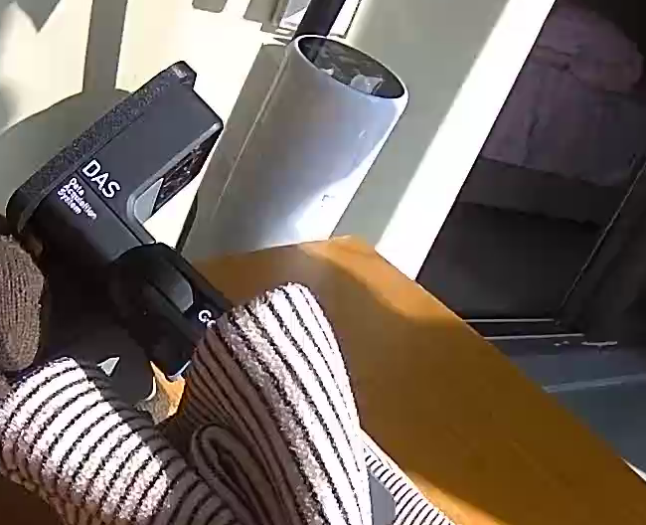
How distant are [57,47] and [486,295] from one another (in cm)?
132.6

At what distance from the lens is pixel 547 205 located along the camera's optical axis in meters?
2.301

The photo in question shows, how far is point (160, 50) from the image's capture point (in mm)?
723

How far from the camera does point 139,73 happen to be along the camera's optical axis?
72.6cm

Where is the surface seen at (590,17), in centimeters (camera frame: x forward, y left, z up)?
(188.1, -73.0, 70.5)

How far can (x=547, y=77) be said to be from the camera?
77.17 inches

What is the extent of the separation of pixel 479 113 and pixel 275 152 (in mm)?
498

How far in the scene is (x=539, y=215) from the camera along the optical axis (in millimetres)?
2334

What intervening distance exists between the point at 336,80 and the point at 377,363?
21.7 cm

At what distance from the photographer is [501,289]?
183.5 centimetres

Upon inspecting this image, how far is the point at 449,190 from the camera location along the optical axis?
1079 mm

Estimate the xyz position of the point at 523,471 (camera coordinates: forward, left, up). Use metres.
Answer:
(0.470, -0.136, -0.137)

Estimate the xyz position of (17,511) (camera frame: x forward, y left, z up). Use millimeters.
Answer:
(307, 142, -111)

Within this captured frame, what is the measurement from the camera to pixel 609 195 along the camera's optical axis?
94.09 inches

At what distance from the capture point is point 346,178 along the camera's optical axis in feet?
1.993

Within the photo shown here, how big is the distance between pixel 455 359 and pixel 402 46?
1.527ft

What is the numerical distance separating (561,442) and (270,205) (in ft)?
0.982

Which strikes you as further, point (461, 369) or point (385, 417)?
point (461, 369)

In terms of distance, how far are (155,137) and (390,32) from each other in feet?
2.224

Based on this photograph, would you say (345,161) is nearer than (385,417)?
No
